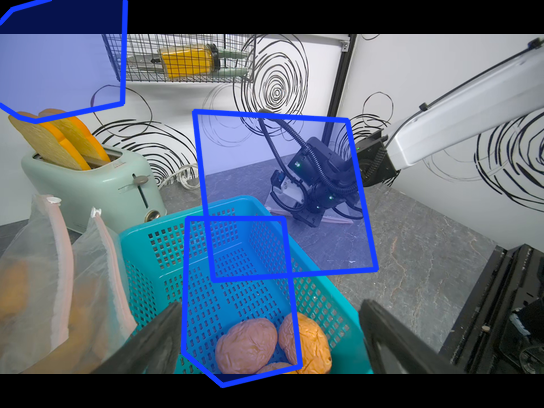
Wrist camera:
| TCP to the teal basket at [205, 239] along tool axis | 0.266m |
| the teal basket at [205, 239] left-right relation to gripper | left |
